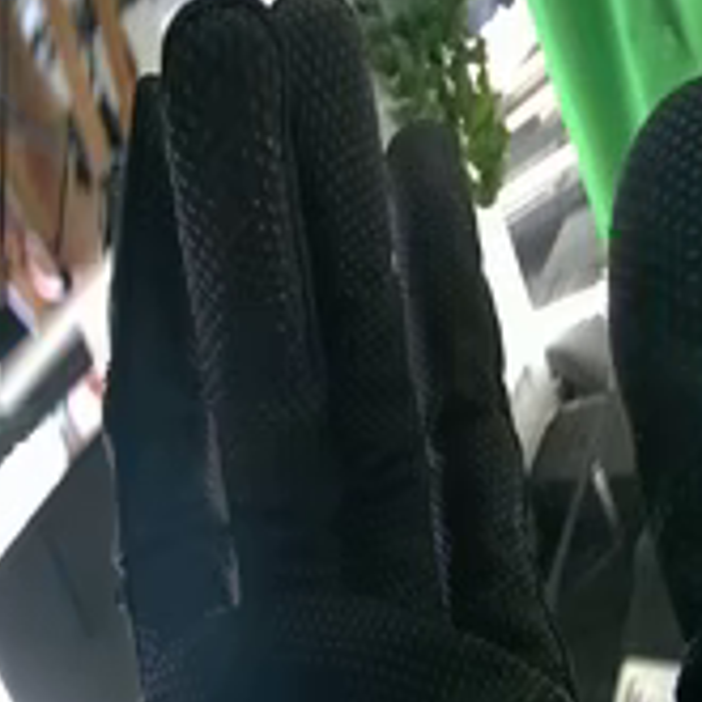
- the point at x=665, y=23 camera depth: 131 cm
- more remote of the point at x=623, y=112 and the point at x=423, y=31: the point at x=423, y=31
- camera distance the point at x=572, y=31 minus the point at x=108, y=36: 51 cm
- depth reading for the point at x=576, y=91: 152 cm
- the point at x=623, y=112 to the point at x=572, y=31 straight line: 21 cm
